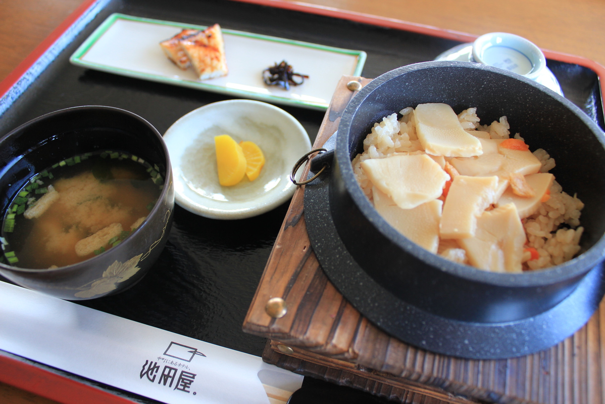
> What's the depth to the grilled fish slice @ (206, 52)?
Roughly 0.324 metres.
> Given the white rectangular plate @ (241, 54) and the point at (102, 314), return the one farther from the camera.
The white rectangular plate @ (241, 54), I'd say.
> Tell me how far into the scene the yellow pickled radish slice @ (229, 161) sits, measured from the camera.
That's 0.269 metres.
